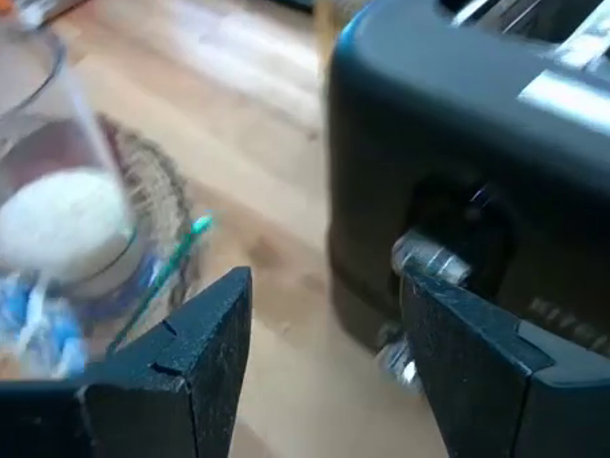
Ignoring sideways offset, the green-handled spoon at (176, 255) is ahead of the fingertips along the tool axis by 6.3 inches.
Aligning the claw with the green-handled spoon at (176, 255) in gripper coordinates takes 3.4 inches to the left and 2.7 inches down.
